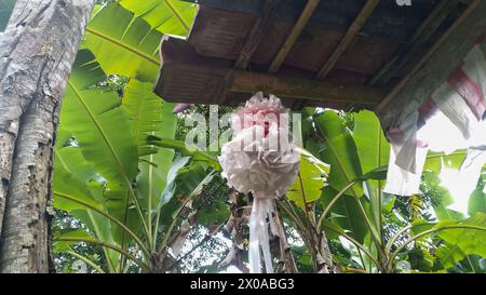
1. Give me the direct distance from the wooden plank near (304, 89) to the hanging ornament string near (261, 168).
1.3 ft
2. How distant is point (3, 111) from point (402, 173)?
5.0 ft
3. Which has the lower depth value, point (389, 115) or the hanging ornament string?
The hanging ornament string
4. Give the depth of point (180, 72) relative to the camera.
8.1 ft
5. How far is point (180, 72) from point (389, 115)?
2.7 ft
6. Where along the depth axis is the wooden plank near (304, 89), counting from the camera?
8.6 ft
7. How far away from the viewer does point (3, 111) sit?
7.3 ft
8. Let me know whether point (402, 173) is farther from the camera than 20 ft. Write 1 for yes and 0 for no.
0
